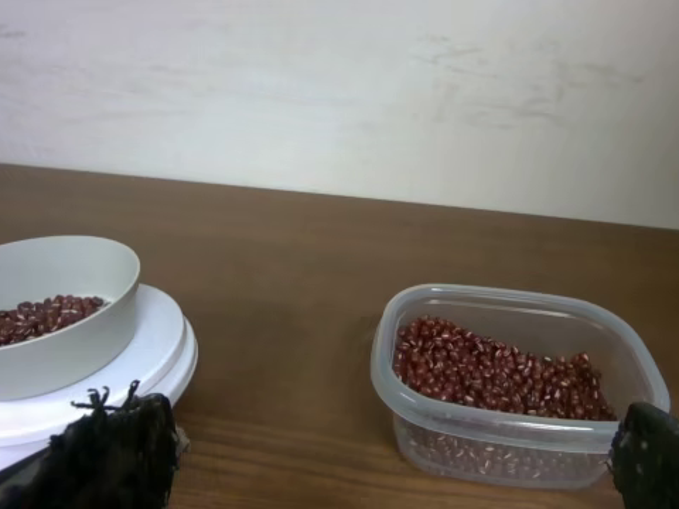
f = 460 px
[request] Robot self-check: advance 40 centimetres in gripper direction; still short of the bowl at (33, 269)?
A. Yes B. No
[reply] B
[request] Left or right: where is the bowl at (33, 269) relative to the jaws?
A. left B. right
[reply] A
